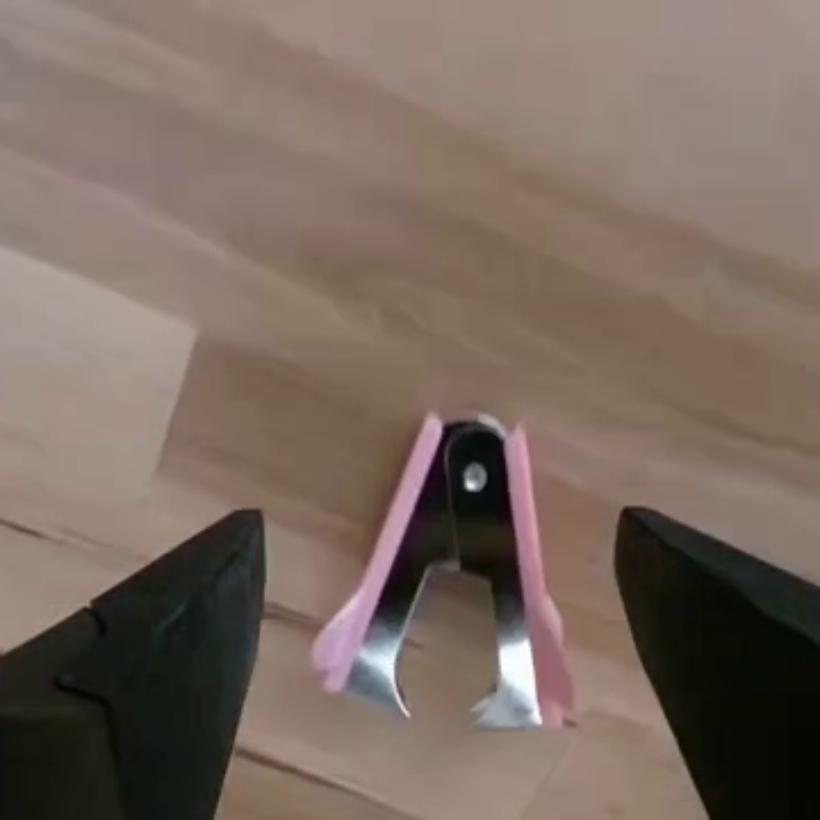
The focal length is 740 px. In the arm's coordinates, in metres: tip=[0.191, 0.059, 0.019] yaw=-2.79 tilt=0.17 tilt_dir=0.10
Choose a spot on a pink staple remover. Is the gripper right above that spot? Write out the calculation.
Pink staple remover: pixel (477, 529)
Where the gripper would land: (465, 460)
Error right in the image ≈ 0.003 m
Error up in the image ≈ -0.013 m
Image right, in the arm's axes = (cos(yaw), sin(yaw)) = (cos(-2.79), sin(-2.79)) = (-0.939, -0.344)
Image up, in the arm's axes = (-sin(yaw), cos(yaw)) = (0.344, -0.939)
Move = error right * image right + error up * image up = 0.003 * (-0.939, -0.344) + (-0.013) * (0.344, -0.939) = (-0.007, 0.011) m
Target = tip + move = (0.191, 0.059) + (-0.007, 0.011) = (0.184, 0.070) m
Length of the move = sqrt((-0.007)^2 + 0.011^2) = 0.013 m
Lined up (within 0.02 m)? 0.013 < 0.02, so yes
